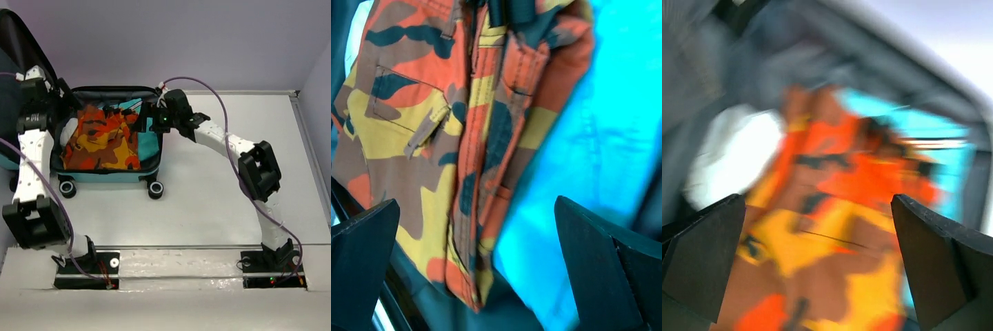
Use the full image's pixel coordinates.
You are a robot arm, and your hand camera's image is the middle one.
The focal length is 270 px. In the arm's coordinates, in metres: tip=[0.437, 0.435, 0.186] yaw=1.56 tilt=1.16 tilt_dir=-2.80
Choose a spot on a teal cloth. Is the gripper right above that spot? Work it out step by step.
Teal cloth: pixel (609, 138)
Where the gripper would land: (529, 204)
Offset right in the picture ≈ 0.058 m
Offset up in the picture ≈ 0.037 m
Picture right, in the arm's axes = (cos(yaw), sin(yaw)) = (cos(1.56), sin(1.56)) = (0.011, 1.000)
Picture up, in the arm's axes = (-sin(yaw), cos(yaw)) = (-1.000, 0.011)
Move = offset right · picture right + offset up · picture up = 0.058 · (0.011, 1.000) + 0.037 · (-1.000, 0.011) = (-0.036, 0.058) m
Goal = tip + move = (0.437, 0.435) + (-0.036, 0.058) = (0.401, 0.493) m
Distance to move = √((-0.036)² + 0.058²) = 0.068 m
Lined up (within 0.02 m)? 0.068 ≥ 0.02, so no
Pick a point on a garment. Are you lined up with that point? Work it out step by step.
Garment: pixel (436, 138)
Where the gripper would land: (529, 204)
Offset right in the picture ≈ -0.068 m
Offset up in the picture ≈ 0.055 m
Picture right, in the arm's axes = (cos(yaw), sin(yaw)) = (cos(1.56), sin(1.56)) = (0.011, 1.000)
Picture up, in the arm's axes = (-sin(yaw), cos(yaw)) = (-1.000, 0.011)
Move = offset right · picture right + offset up · picture up = -0.068 · (0.011, 1.000) + 0.055 · (-1.000, 0.011) = (-0.056, -0.067) m
Goal = tip + move = (0.437, 0.435) + (-0.056, -0.067) = (0.381, 0.368) m
Distance to move = √((-0.056)² + (-0.067)²) = 0.087 m
Lined up (within 0.02 m)? 0.087 ≥ 0.02, so no
